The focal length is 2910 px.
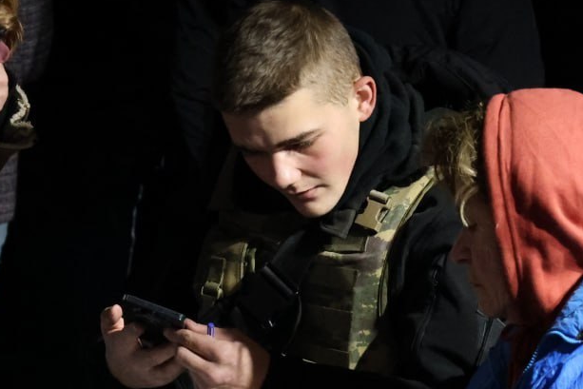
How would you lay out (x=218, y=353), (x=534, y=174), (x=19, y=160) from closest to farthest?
(x=534, y=174) < (x=218, y=353) < (x=19, y=160)

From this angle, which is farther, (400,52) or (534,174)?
(400,52)

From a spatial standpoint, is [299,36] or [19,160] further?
[19,160]

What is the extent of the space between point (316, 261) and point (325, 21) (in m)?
0.48

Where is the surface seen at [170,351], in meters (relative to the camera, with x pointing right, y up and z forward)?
(-0.22, -0.29, 5.42)

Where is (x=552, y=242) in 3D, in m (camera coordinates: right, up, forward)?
(0.39, -0.07, 4.37)

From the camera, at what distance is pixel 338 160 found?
18.0 feet

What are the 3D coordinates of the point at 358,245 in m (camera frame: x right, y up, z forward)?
(0.13, -0.10, 5.47)

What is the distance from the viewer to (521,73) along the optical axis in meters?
6.72

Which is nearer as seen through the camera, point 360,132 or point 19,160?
point 360,132

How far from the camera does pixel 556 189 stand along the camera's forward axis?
4299mm

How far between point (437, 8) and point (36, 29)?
1145 mm

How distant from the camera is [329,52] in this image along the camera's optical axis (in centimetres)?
554

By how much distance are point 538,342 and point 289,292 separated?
1112 mm

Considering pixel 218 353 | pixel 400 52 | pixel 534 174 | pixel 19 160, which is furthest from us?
pixel 19 160

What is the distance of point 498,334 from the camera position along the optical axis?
18.0 feet

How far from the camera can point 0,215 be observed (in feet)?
24.2

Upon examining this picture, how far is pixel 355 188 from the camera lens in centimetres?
549

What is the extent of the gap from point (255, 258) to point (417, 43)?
1109 millimetres

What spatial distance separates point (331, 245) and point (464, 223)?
31.8 inches

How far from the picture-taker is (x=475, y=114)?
15.3 feet

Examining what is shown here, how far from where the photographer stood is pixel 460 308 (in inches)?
210

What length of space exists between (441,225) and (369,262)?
0.15m
